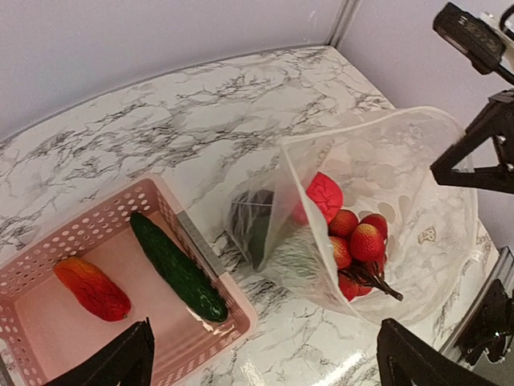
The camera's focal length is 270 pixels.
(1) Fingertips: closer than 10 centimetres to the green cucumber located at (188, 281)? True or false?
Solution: False
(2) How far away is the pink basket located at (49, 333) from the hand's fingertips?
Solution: The gap is 34.3 centimetres.
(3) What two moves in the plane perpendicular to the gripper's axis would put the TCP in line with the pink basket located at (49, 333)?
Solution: The alignment correction needed for the pink basket located at (49, 333) in the end effector's frame is 28.0 centimetres left and 17.7 centimetres down.
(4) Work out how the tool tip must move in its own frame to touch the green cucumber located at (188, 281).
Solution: Go 8.4 centimetres left, 11.6 centimetres down and 16.0 centimetres forward.
